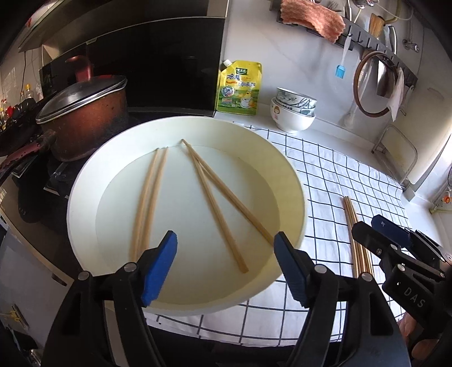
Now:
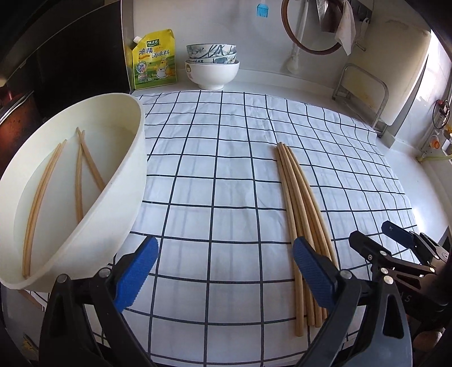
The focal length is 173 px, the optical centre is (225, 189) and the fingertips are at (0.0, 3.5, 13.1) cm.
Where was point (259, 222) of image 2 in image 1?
[339, 250]
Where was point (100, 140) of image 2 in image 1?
[219, 163]
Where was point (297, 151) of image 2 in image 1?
[354, 203]
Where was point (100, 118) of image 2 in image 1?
[214, 140]
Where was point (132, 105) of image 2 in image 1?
[259, 142]
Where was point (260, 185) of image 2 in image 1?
[338, 226]
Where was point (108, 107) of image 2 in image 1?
[227, 135]
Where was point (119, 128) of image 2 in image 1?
[233, 155]
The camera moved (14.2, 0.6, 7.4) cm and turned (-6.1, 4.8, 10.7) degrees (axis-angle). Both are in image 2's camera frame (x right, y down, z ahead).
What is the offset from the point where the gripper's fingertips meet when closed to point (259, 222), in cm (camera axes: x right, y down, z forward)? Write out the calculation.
Match in image 1: (339, 250)
Lens distortion: too large to triangulate
Estimated depth ≈ 17.3 cm
Right of the camera = (x − centre x) × depth ÷ focal length = (259 − 225) × 17.3 ÷ 173 = 3.4 cm
Down from the camera = (y − centre y) × depth ÷ focal length = (222 − 189) × 17.3 ÷ 173 = 3.3 cm
From the fingertips = (right, down, depth) − fingertips = (3.4, 3.3, 17.3) − (0.0, 3.5, 13.1) = (3.4, -0.2, 4.2) cm
Would closing now pinch that exact spot? no
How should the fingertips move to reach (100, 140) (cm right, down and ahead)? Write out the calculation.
Match in image 1: (219, 163)
Lens distortion: too large to triangulate
Estimated depth ≈ 20.2 cm
Right of the camera ≈ -18.6 cm
Down from the camera ≈ -7.3 cm
From the fingertips = (right, down, depth) − fingertips = (-18.6, -7.3, 20.2) − (0.0, 3.5, 13.1) = (-18.6, -10.8, 7.1) cm
Would closing now pinch that exact spot? no
